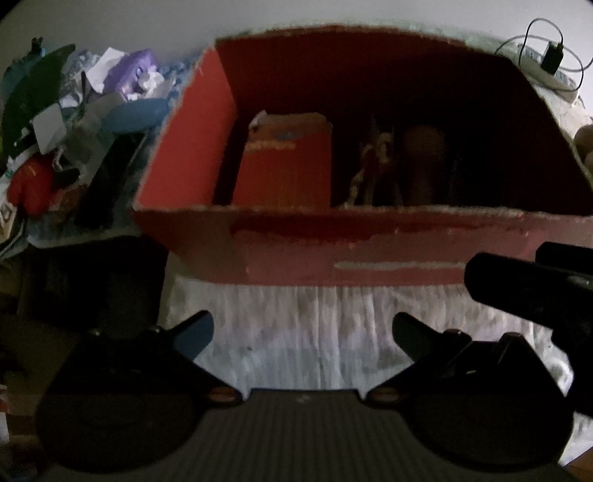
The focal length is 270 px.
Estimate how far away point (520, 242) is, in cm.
12.0
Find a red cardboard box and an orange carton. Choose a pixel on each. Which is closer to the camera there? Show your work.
Red cardboard box: pixel (371, 245), depth ≈ 13.4 cm
Orange carton: pixel (285, 163), depth ≈ 22.7 cm
Comparison: 13.4 < 22.7
Closer: red cardboard box
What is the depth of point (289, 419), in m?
0.05
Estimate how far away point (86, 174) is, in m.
0.33
